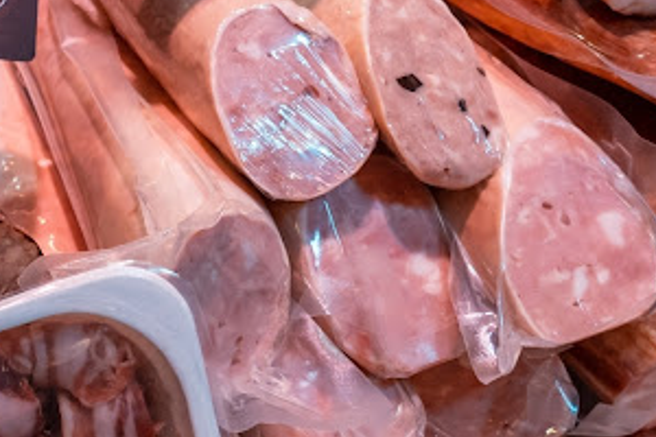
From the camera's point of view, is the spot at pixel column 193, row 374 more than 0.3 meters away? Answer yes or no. Yes
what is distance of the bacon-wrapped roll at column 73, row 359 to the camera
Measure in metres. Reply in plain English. About 0.648 meters from the camera.
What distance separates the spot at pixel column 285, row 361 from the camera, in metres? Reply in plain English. 0.738 meters from the camera.
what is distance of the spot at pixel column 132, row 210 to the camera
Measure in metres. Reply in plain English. 0.718 meters.
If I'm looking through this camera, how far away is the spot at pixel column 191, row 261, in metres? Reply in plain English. Roughly 0.693 meters from the viewpoint.
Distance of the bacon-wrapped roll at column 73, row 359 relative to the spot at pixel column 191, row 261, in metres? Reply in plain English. Around 0.063 meters, point to point.
